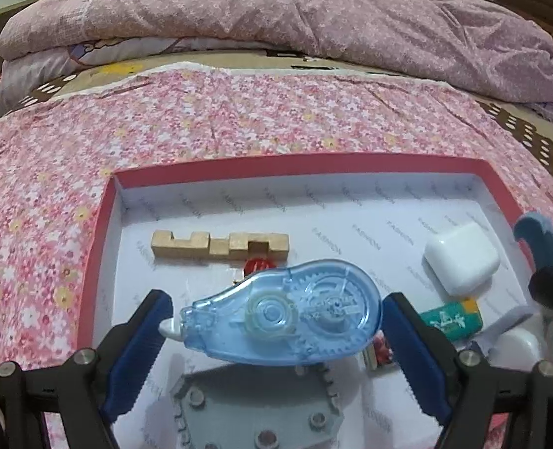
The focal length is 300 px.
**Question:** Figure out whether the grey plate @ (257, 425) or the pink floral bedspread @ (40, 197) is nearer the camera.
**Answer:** The grey plate.

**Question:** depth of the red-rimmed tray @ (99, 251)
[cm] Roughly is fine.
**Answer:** Approximately 14 centimetres.

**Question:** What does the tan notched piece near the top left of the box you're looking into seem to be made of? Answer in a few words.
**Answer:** It looks like wood.

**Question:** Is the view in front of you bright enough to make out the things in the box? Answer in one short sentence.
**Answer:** Yes, the scene is evenly lit and the things in the box are easy to make out.

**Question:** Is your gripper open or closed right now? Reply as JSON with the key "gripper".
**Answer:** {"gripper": "open"}

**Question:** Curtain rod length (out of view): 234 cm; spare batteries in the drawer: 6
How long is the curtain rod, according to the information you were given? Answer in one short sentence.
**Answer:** The curtain rod is 234 cm long.

